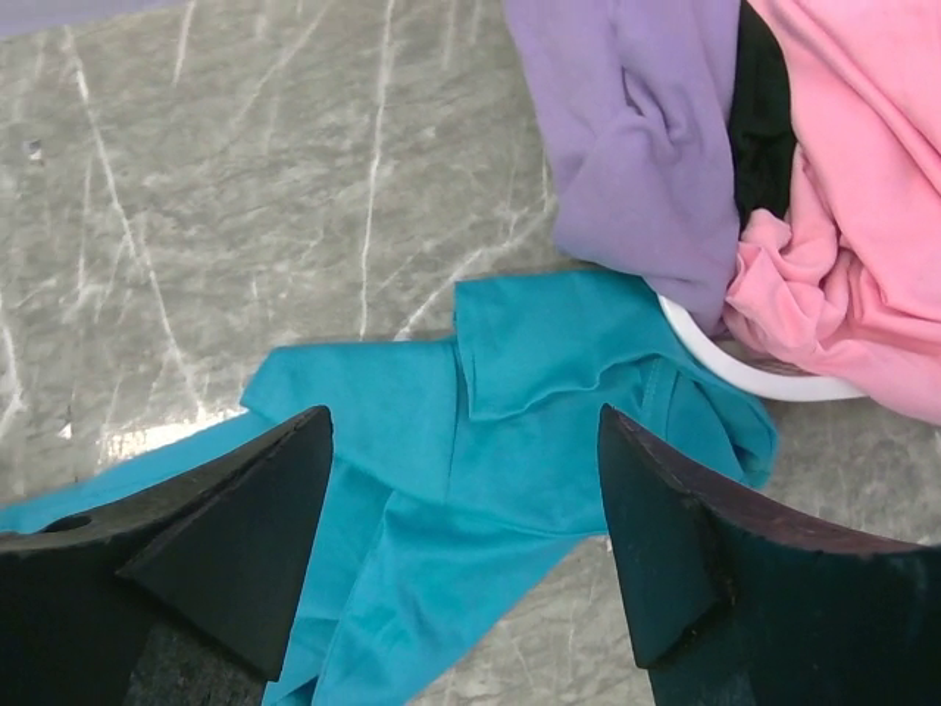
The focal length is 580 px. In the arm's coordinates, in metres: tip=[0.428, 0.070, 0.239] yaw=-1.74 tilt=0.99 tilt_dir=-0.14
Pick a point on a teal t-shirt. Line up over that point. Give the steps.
Teal t-shirt: pixel (559, 353)
Going straight down, the gripper lands at: (490, 420)
Offset right in the image ≈ 0.039 m
Offset up in the image ≈ 0.038 m
Image right, in the arm's axes = (cos(yaw), sin(yaw)) = (cos(-1.74), sin(-1.74)) = (-0.168, -0.986)
Image up, in the arm's axes = (-sin(yaw), cos(yaw)) = (0.986, -0.168)
Move = offset right · image right + offset up · image up = 0.039 · (-0.168, -0.986) + 0.038 · (0.986, -0.168) = (0.031, -0.045) m
Goal = tip + move = (0.428, 0.070) + (0.031, -0.045) = (0.459, 0.025) m
Distance to move = √(0.031² + (-0.045)²) = 0.055 m
Lined up already (within 0.02 m)? 0.055 ≥ 0.02, so no
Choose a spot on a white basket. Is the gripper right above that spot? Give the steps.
White basket: pixel (750, 375)
Going straight down, the gripper lands at: (490, 420)
Offset right in the image ≈ 0.130 m
Offset up in the image ≈ 0.022 m
Image right, in the arm's axes = (cos(yaw), sin(yaw)) = (cos(-1.74), sin(-1.74)) = (-0.168, -0.986)
Image up, in the arm's axes = (-sin(yaw), cos(yaw)) = (0.986, -0.168)
Move = offset right · image right + offset up · image up = 0.130 · (-0.168, -0.986) + 0.022 · (0.986, -0.168) = (0.000, -0.132) m
Goal = tip + move = (0.428, 0.070) + (0.000, -0.132) = (0.428, -0.062) m
Distance to move = √(0.000² + (-0.132)²) = 0.132 m
Lined up (within 0.02 m)? 0.132 ≥ 0.02, so no
